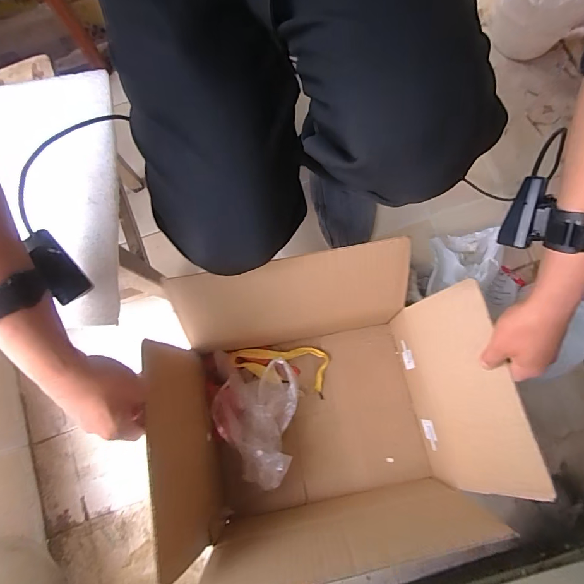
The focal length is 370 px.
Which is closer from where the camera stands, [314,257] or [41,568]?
[314,257]

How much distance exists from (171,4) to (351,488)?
651 millimetres

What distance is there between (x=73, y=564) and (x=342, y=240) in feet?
2.259

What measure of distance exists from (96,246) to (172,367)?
0.181 metres

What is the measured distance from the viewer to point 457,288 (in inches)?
19.13

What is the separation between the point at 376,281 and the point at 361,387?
0.689 feet

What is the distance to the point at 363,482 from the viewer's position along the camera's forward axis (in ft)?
1.912

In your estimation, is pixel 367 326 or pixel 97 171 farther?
pixel 367 326

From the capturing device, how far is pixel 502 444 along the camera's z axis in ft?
1.436

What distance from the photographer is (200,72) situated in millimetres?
343

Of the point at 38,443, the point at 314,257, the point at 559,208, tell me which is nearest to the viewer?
the point at 559,208

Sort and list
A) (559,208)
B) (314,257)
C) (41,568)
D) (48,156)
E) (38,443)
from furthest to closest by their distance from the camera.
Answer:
(38,443) > (41,568) > (314,257) > (48,156) > (559,208)

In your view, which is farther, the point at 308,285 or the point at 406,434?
the point at 406,434

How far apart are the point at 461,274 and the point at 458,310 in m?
0.168

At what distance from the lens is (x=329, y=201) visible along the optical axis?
0.667 m

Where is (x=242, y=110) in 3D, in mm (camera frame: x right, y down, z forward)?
(-49, -181, 369)

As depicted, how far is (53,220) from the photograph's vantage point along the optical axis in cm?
37.8

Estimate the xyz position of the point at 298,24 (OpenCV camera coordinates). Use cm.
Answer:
(0.7, -25.6, 35.3)

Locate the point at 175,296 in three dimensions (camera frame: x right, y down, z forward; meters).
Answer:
(-0.154, 0.006, 0.492)

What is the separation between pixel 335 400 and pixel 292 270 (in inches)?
10.27

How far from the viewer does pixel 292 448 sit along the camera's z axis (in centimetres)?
60.7

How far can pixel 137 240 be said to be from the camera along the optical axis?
57.0 centimetres

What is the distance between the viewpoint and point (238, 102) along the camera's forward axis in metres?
0.366
